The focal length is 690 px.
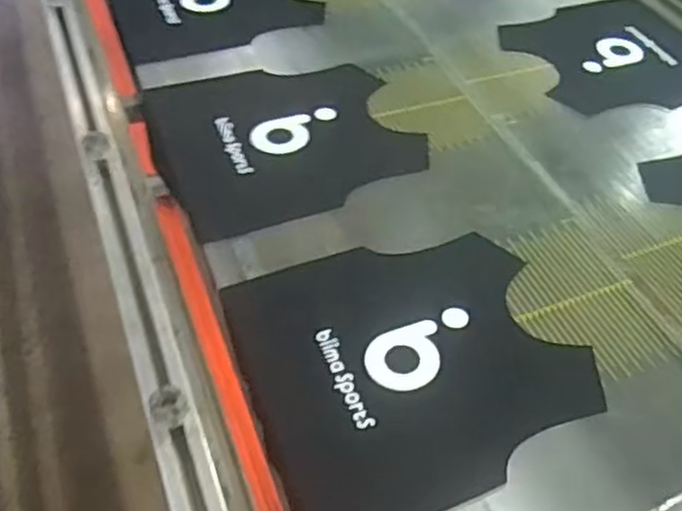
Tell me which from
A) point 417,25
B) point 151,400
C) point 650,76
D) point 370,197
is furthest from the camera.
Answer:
point 417,25

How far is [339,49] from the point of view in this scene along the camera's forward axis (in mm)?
1389

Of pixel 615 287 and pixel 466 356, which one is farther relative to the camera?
pixel 615 287

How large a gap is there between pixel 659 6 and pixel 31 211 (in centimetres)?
175.9

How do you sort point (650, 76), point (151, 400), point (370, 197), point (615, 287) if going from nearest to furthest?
point (151, 400) < point (615, 287) < point (370, 197) < point (650, 76)

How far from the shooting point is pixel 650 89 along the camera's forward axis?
4.279 ft

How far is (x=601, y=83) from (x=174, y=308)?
94.7 cm

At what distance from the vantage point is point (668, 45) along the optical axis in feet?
4.50

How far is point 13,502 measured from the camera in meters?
1.59

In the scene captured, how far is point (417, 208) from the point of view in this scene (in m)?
1.10

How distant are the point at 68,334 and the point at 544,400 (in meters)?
1.43

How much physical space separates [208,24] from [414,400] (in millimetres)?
983

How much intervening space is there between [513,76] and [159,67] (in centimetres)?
65.9

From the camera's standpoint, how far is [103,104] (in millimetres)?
1214

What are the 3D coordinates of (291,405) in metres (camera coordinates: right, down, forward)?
(-0.061, 0.192, 0.886)

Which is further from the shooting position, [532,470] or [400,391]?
[532,470]

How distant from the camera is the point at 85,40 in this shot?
134.4 cm

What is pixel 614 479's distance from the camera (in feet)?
2.89

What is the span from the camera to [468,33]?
58.68 inches

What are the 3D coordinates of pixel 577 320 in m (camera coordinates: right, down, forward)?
(0.320, 0.088, 0.901)

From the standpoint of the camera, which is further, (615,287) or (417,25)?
(417,25)

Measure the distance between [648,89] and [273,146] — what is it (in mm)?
732

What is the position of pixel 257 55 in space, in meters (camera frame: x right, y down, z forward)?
(-0.156, -0.384, 1.387)
